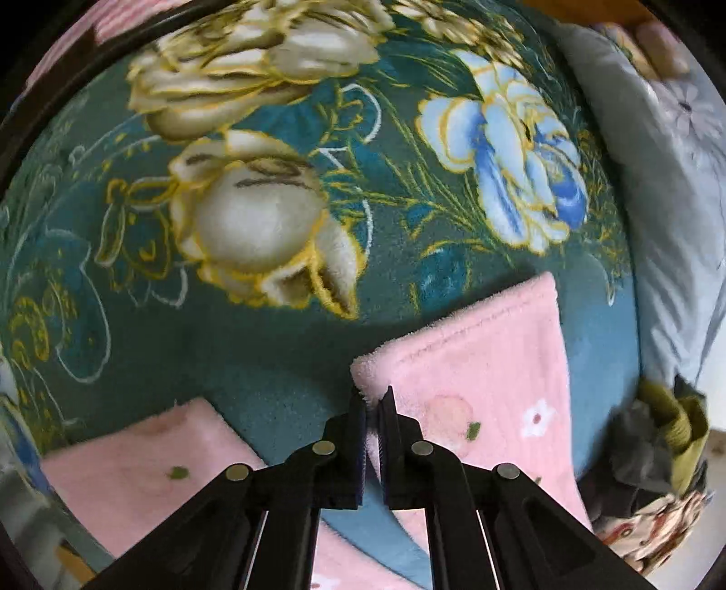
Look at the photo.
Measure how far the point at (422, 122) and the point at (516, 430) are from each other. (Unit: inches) 7.8 inches.
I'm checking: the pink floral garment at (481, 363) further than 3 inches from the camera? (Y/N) Y.
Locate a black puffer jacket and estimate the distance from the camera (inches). Not in this picture.
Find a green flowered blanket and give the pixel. (272, 318)
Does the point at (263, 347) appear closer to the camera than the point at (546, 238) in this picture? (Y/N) Y.
